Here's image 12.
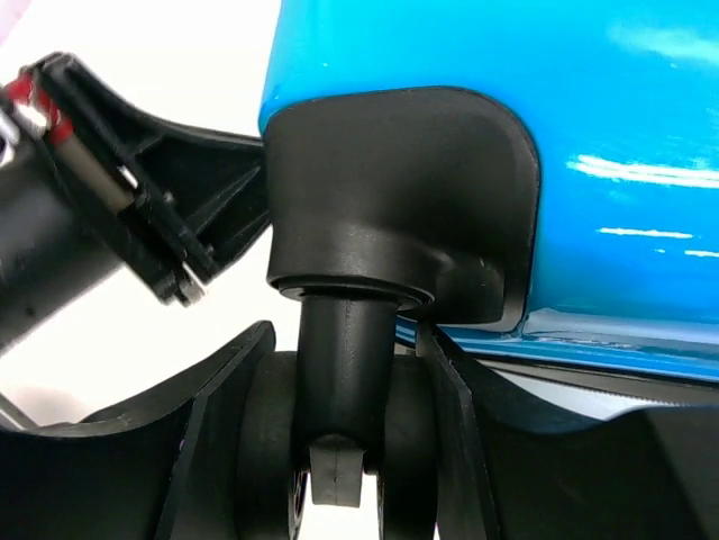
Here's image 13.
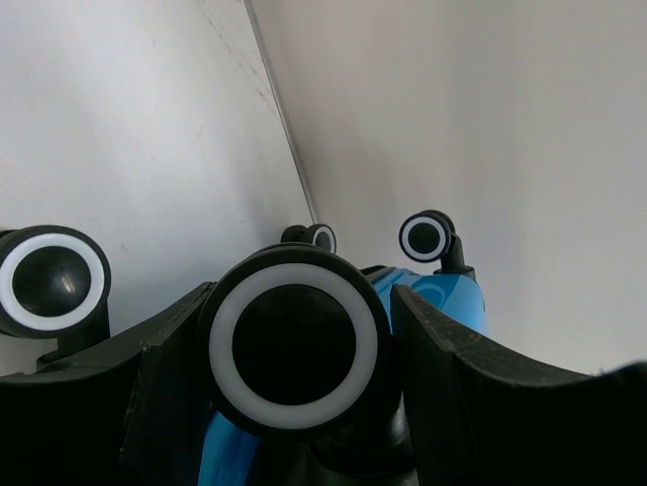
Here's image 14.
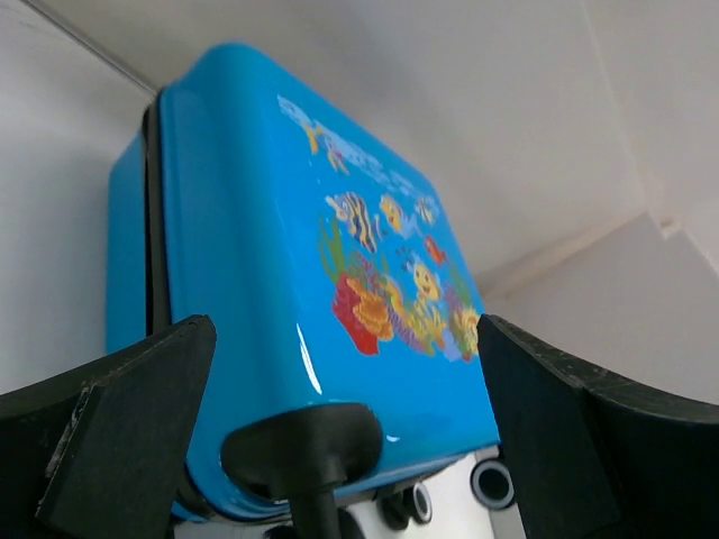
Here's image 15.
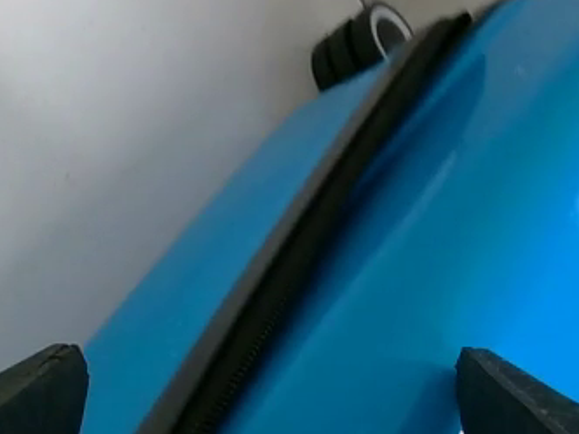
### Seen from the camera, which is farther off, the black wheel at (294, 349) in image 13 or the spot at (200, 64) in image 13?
the spot at (200, 64) in image 13

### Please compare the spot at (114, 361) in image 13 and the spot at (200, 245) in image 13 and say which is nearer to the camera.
the spot at (114, 361) in image 13

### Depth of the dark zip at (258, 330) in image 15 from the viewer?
15.3 cm

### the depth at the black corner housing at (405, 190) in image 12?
10.1 cm

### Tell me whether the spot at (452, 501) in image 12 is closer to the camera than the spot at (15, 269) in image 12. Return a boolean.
true

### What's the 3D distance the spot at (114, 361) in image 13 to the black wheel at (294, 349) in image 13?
4.4 cm

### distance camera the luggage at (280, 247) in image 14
28.4 cm

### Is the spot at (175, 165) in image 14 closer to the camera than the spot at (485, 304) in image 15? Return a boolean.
false

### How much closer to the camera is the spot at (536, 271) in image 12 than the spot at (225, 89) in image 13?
29.4 cm

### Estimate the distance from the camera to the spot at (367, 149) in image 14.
47.5 cm

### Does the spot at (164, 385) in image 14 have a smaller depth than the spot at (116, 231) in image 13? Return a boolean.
true

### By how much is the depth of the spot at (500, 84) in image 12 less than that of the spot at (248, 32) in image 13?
35.8 cm

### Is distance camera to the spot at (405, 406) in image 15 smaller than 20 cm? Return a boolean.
true

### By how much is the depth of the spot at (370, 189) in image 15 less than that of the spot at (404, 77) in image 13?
28.3 cm

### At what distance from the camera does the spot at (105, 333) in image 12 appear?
37.8 cm

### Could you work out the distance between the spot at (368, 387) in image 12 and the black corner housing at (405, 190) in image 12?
4.6 cm

